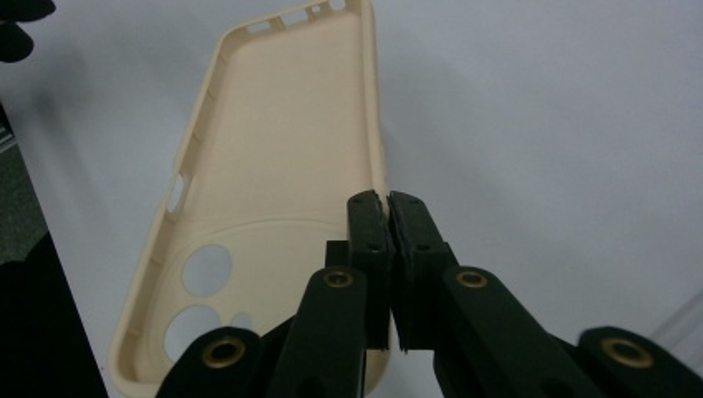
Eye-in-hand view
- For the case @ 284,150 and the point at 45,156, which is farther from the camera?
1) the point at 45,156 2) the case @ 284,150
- 1
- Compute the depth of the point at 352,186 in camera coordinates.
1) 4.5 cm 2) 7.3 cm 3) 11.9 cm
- 3
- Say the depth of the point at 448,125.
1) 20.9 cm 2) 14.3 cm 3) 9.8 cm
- 1
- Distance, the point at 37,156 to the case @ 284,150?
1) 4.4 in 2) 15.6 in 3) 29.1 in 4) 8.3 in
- 4
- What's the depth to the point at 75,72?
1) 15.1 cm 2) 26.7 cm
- 2
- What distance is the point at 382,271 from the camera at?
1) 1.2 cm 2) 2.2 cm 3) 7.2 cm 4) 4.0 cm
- 3
